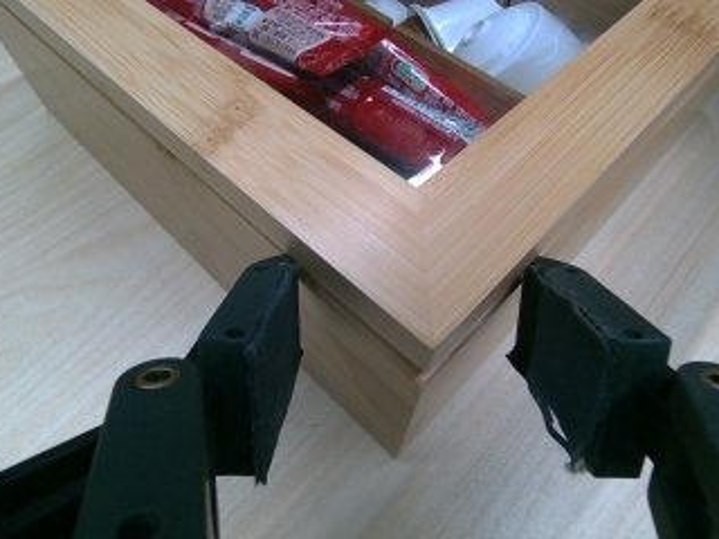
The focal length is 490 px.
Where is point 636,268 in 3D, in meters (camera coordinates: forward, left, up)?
(0.189, -0.110, 0.000)

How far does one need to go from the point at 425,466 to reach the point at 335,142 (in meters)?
0.107

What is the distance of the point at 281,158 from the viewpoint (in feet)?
0.308

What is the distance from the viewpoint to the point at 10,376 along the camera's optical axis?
0.554ft

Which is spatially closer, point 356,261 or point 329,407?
point 356,261

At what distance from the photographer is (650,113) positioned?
0.098m

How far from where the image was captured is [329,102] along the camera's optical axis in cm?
13.3

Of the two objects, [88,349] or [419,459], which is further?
[88,349]

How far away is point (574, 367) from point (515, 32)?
10.5 centimetres

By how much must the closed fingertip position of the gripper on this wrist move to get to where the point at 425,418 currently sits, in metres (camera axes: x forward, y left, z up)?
(0.029, -0.007, -0.036)

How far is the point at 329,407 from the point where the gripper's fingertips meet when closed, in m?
0.066

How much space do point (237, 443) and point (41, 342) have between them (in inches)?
5.42

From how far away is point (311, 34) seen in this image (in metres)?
0.135

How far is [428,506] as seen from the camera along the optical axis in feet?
0.480

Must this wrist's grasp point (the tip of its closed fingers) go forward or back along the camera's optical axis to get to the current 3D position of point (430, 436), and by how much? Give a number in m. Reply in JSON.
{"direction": "forward", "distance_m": 0.044}

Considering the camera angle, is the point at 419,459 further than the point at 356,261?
Yes

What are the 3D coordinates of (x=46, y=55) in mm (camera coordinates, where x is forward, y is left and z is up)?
(162, 103, 71)

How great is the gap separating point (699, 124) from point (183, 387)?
265mm

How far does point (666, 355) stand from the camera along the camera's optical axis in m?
0.069

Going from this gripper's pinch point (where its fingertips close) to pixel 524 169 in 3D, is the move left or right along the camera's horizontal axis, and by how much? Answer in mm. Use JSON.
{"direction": "right", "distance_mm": 19}

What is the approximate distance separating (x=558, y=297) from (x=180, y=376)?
0.060m

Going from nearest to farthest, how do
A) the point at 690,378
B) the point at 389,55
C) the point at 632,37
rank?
the point at 690,378, the point at 632,37, the point at 389,55

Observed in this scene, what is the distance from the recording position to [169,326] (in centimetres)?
17.8

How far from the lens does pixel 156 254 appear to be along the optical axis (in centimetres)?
19.4

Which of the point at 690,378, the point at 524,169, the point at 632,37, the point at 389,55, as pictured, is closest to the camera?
the point at 690,378

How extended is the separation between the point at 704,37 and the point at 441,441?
0.430ft

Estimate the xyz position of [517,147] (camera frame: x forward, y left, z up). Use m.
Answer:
(0.094, -0.031, 0.024)
